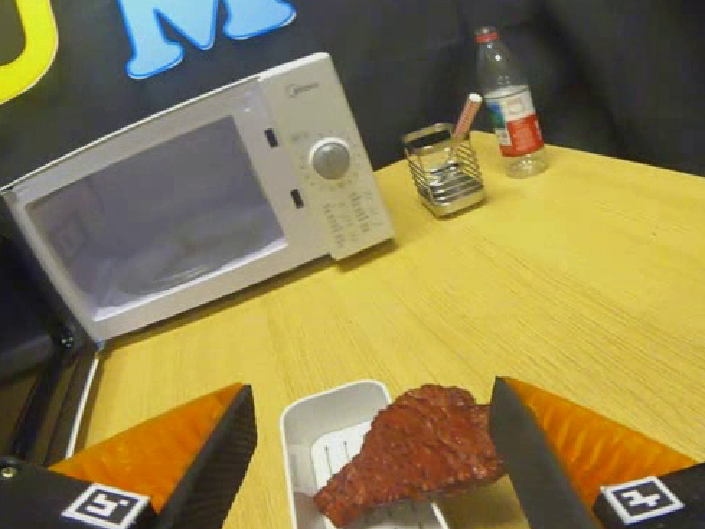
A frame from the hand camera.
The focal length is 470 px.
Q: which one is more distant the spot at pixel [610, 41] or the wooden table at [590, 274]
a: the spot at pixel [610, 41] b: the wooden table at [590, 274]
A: a
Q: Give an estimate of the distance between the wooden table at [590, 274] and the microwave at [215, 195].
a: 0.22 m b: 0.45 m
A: b
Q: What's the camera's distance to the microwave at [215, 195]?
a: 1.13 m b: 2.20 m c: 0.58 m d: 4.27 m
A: c
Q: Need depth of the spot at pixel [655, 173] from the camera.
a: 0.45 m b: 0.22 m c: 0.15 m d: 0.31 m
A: a
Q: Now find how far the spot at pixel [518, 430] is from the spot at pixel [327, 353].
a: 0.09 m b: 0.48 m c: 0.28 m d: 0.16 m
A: c
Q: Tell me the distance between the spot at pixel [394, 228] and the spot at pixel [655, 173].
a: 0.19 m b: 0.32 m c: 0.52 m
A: b
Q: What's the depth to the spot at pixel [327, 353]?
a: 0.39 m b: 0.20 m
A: a
